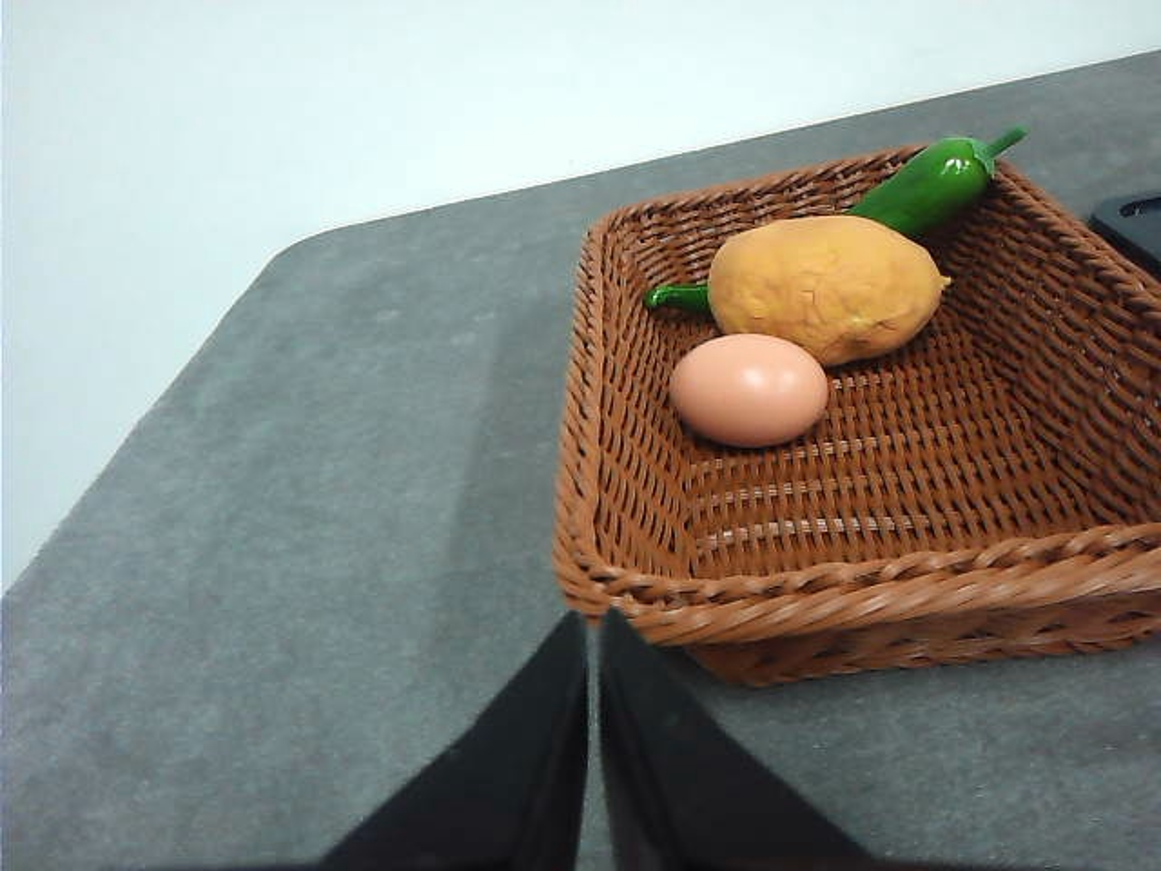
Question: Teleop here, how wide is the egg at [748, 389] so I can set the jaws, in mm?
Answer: 59 mm

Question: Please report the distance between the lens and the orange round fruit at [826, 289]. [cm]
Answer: 32.1 cm

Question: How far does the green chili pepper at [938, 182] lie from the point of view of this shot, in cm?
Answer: 35.7 cm

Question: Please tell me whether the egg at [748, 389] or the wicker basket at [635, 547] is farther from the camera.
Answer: the egg

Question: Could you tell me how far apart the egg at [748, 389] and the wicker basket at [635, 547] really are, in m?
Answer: 0.084 m

